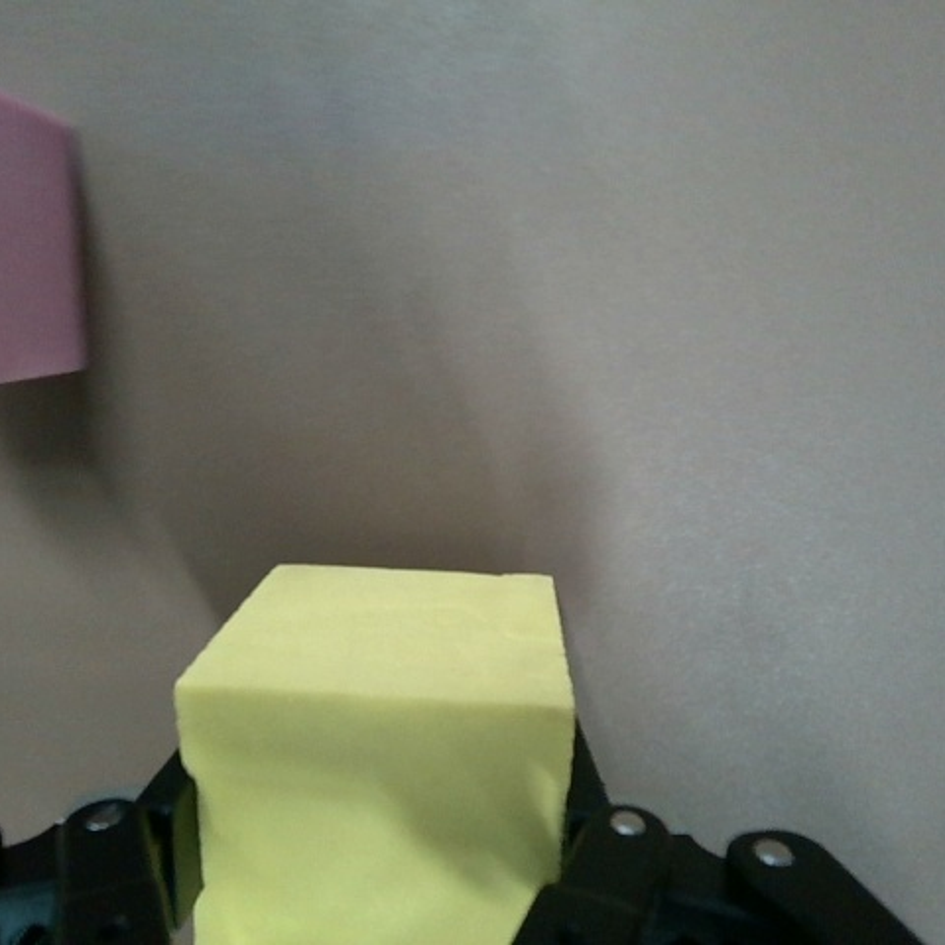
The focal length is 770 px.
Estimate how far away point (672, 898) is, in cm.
9.9
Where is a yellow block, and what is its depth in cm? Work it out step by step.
Location: (378, 717)
Edges: (184, 755), (569, 755)
Apparent span = 569 - 184 = 385 px
Real span ~ 6.2 cm
Distance = focal length * real span / apparent span = 770 * 6.2 / 385 = 12.4 cm
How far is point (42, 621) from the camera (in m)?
0.207
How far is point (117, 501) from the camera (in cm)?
19.7
